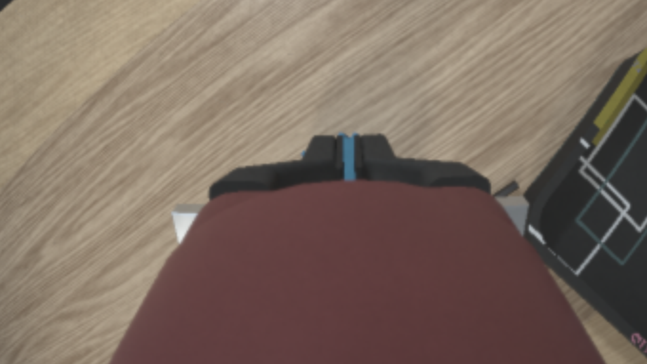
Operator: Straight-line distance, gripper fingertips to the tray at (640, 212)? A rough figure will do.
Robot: The gap is 0.14 metres.
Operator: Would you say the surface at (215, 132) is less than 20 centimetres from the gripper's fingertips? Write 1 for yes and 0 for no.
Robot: 1
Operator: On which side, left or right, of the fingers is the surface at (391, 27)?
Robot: Confirmed: right.
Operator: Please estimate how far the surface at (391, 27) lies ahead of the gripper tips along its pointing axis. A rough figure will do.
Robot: 0.06 metres or so.
